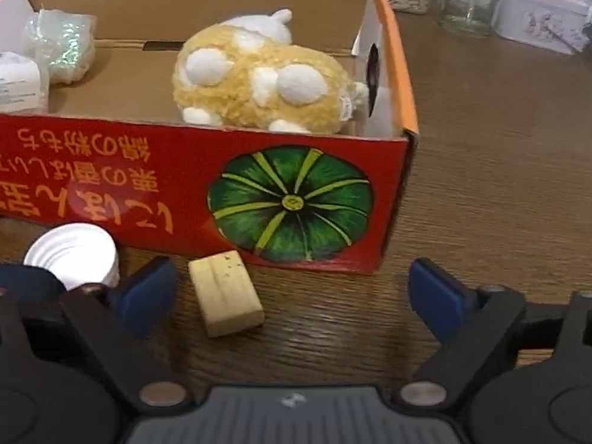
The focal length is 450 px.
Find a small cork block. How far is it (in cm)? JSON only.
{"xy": [226, 292], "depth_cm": 15.7}
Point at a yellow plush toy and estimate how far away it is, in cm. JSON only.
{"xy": [259, 80], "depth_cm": 22.5}
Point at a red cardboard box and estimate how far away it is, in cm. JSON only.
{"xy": [115, 170], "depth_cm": 15.4}
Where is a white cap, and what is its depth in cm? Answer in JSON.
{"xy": [74, 256], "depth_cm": 15.9}
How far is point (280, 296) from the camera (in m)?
0.171
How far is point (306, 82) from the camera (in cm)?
21.3
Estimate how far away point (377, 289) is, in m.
0.175
